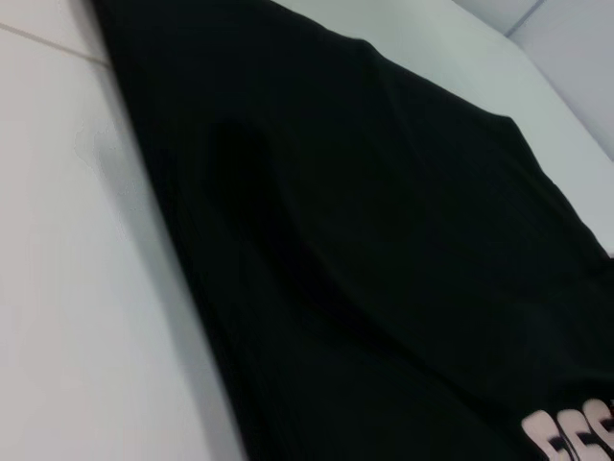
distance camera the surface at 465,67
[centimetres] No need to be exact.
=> 77 cm
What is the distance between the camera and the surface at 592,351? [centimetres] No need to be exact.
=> 43 cm
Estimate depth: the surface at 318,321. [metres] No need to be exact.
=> 0.27 m
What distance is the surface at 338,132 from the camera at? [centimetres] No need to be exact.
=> 42 cm
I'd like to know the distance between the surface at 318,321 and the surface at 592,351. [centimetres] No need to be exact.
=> 27 cm
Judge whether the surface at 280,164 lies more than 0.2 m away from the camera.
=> yes
